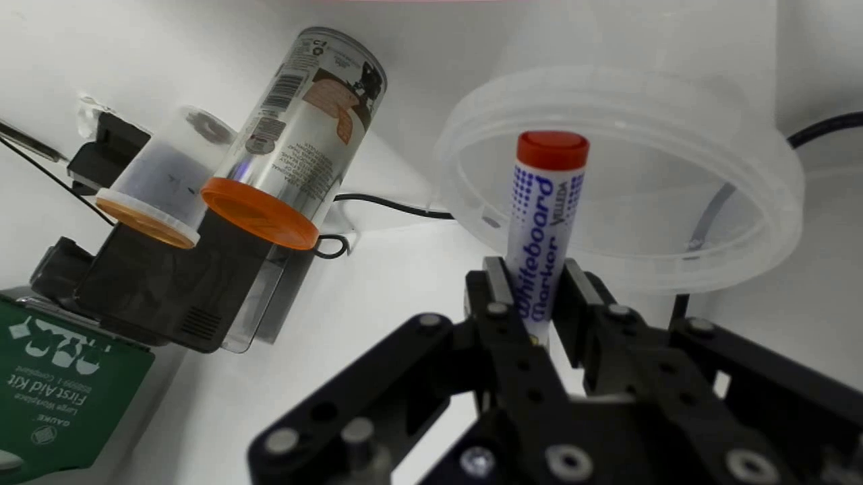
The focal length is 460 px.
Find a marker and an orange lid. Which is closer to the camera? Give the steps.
Marker: at (553, 150), depth: about 12.9 cm
Orange lid: at (247, 206), depth: about 27.9 cm
Depths: 12.9 < 27.9
Answer: marker
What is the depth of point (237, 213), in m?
0.305
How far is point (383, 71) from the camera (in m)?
0.329
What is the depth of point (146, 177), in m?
0.469
